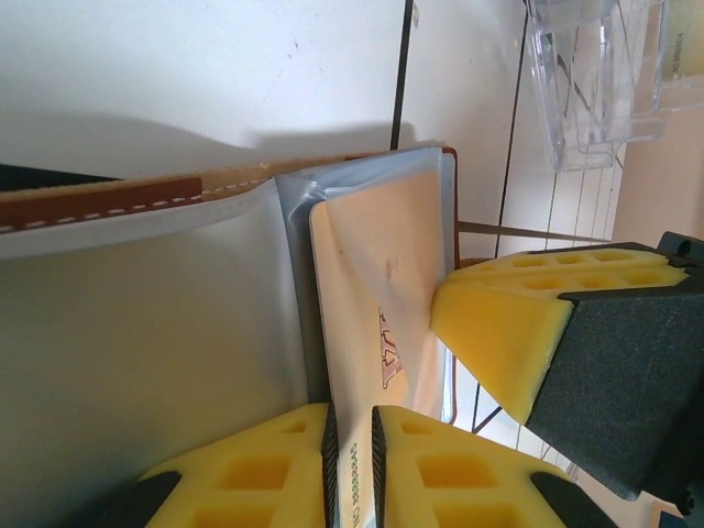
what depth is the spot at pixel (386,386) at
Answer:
10.9 cm
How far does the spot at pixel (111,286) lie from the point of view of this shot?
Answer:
6.3 cm
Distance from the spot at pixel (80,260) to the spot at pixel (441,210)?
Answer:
9.6 cm
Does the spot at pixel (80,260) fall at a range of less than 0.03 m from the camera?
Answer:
No
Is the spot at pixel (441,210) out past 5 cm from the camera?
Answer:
Yes
